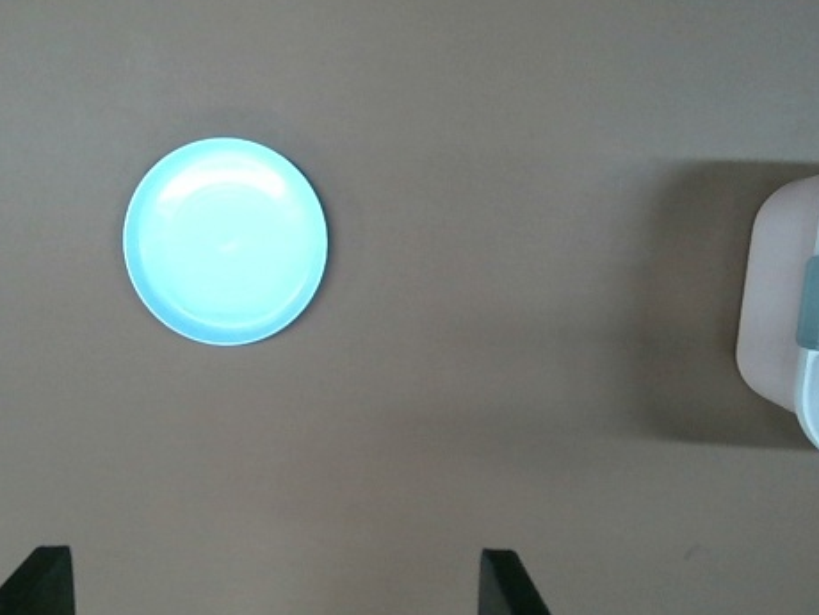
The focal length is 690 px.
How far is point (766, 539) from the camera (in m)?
0.65
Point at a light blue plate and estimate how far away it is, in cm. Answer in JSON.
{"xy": [225, 225], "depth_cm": 62.7}
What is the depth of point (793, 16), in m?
0.58
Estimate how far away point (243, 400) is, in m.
0.66
